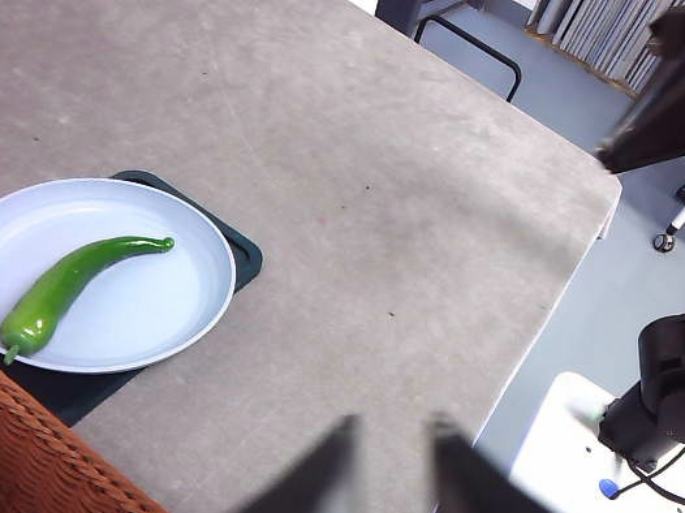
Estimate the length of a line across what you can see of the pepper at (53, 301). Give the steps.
Real size ~ 13.8 cm
Edge pixels: (2, 341), (137, 237)
Apparent size = sqrt((137 - 2)**2 + (341 - 237)**2) = 170 px
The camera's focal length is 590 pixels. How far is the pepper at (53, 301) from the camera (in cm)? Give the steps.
Distance = focal length * real size / apparent size = 590 * 13.8 / 170 = 47.9 cm
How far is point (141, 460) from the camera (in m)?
0.407
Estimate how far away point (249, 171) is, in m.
0.639
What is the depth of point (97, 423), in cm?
41.3
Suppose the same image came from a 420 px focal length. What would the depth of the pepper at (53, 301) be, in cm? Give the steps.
Distance = focal length * real size / apparent size = 420 * 13.8 / 170 = 34.1 cm
